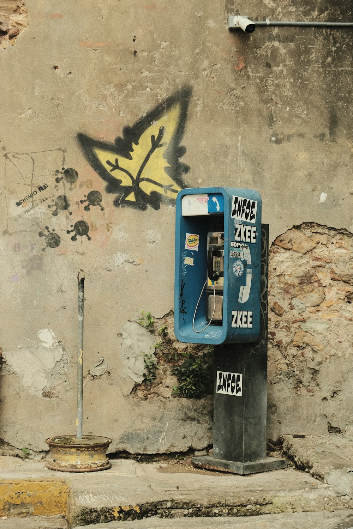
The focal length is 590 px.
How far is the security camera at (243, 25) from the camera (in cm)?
460.5
